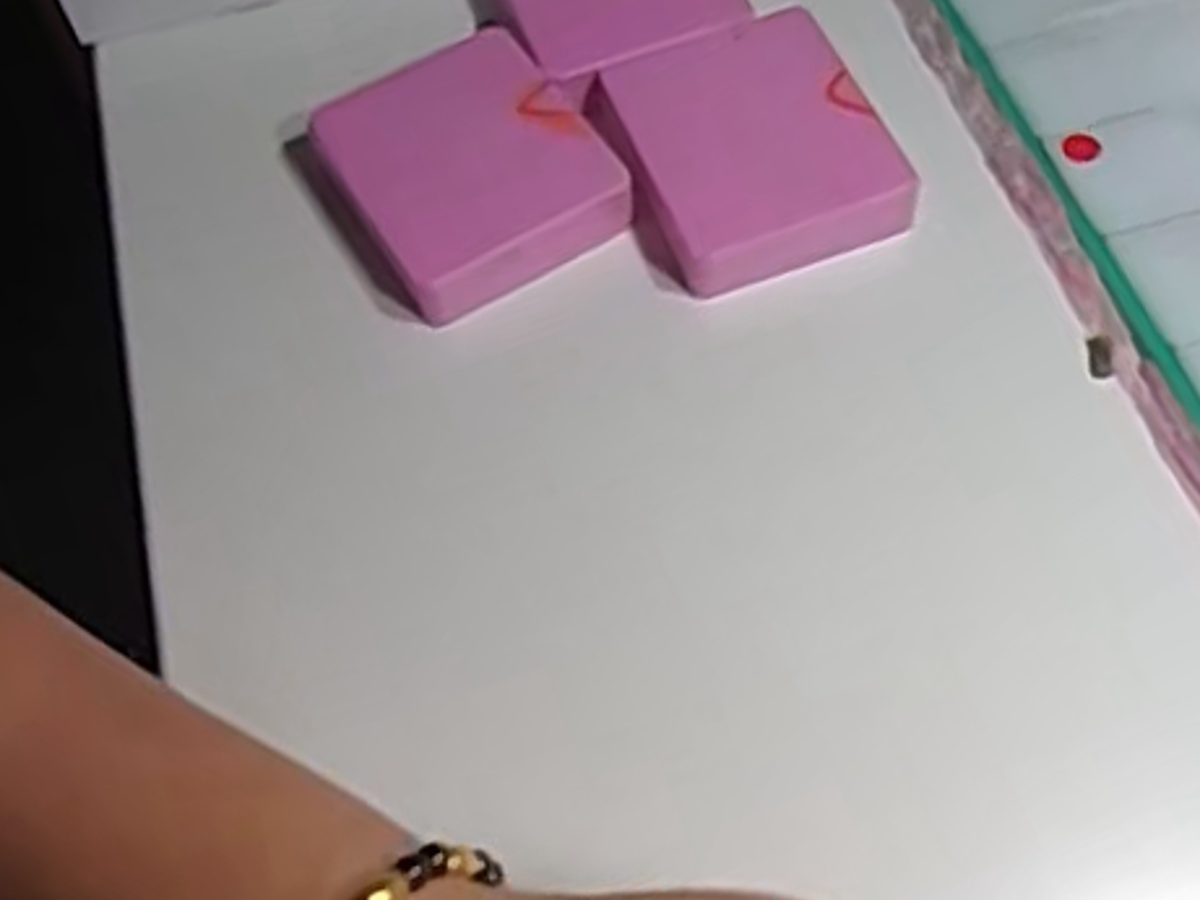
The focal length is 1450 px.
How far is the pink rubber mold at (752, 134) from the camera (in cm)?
42.1
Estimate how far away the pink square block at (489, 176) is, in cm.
42.1
